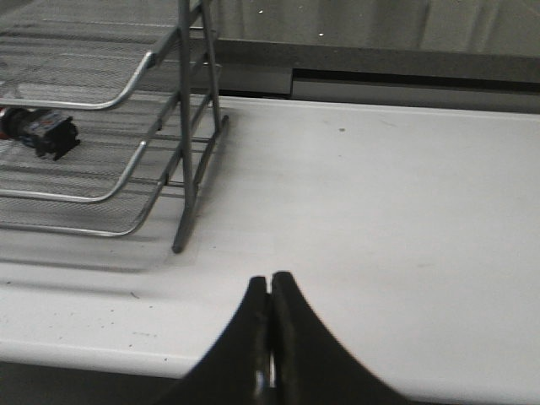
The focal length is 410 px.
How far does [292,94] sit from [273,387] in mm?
639

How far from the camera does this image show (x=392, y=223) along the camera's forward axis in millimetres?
458

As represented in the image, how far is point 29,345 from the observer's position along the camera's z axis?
1.101ft

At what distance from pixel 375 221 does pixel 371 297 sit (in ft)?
0.351

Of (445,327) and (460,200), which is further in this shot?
(460,200)

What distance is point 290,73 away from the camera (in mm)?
669

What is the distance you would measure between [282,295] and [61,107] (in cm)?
28.3

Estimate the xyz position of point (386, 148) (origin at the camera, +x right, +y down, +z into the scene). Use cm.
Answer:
(16.6, -6.1, 58.0)

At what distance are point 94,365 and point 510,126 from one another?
2.079 ft

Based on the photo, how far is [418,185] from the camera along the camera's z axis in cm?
51.4

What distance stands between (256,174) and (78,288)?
243mm

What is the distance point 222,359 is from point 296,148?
0.514 m

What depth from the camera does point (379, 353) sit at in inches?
13.18

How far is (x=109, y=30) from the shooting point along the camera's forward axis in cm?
43.6

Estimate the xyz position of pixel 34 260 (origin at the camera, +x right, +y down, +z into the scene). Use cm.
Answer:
(-22.6, 6.5, 40.6)

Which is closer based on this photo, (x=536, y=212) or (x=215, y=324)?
(x=215, y=324)

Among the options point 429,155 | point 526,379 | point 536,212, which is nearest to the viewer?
point 526,379

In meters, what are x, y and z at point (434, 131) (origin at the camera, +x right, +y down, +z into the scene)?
(0.247, -0.091, 0.620)

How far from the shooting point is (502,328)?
0.355 metres

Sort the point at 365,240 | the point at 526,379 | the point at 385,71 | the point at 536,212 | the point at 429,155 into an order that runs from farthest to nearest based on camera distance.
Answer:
the point at 385,71 → the point at 429,155 → the point at 536,212 → the point at 365,240 → the point at 526,379

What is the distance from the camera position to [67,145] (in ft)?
1.230

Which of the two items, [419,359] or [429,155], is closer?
[419,359]

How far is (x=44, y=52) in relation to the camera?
403mm
